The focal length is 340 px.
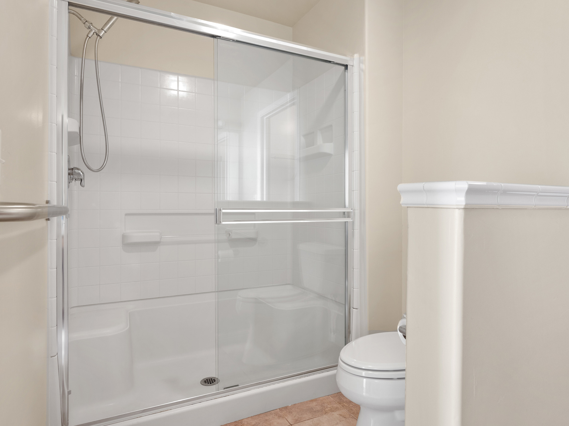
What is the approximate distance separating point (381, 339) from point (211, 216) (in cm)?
152

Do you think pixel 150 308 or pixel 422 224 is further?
pixel 150 308

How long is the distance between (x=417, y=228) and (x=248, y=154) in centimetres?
106

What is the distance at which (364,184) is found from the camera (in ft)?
6.62

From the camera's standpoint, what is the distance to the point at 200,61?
100 inches

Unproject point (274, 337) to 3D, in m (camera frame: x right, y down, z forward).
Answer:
(-0.05, 0.67, 1.82)

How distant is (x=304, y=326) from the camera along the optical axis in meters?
1.91

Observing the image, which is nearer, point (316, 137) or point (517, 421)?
point (517, 421)

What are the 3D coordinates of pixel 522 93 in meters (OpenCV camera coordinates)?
(1.06, -0.53, 1.47)

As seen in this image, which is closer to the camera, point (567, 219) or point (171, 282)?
point (567, 219)

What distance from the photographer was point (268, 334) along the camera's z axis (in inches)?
70.8

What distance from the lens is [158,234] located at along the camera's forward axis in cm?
241

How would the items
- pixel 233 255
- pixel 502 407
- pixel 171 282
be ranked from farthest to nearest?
1. pixel 171 282
2. pixel 233 255
3. pixel 502 407

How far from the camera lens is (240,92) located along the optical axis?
66.7 inches

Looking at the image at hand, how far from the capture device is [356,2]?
207cm

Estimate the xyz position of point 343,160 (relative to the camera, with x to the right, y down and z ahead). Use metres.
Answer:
(0.36, -0.32, 2.02)

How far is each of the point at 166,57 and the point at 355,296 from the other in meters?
2.11

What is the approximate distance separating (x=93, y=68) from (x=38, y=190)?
150cm

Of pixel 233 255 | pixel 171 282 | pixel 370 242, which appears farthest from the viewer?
pixel 171 282

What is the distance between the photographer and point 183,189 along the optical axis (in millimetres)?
2520

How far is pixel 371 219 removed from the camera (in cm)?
202

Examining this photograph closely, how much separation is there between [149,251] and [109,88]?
114cm

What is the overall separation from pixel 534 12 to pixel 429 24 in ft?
2.02
